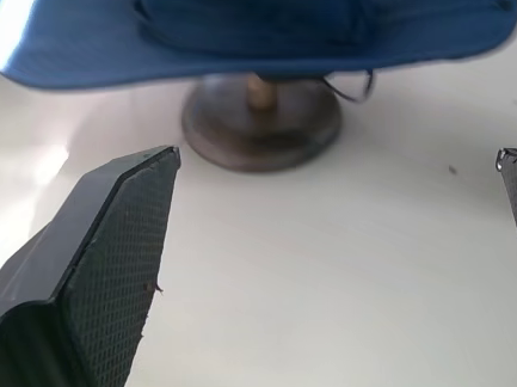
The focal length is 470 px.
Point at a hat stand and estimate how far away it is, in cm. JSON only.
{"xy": [250, 124], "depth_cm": 40.0}
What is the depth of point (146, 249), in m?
0.082
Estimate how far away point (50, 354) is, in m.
0.059
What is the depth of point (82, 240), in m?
0.064
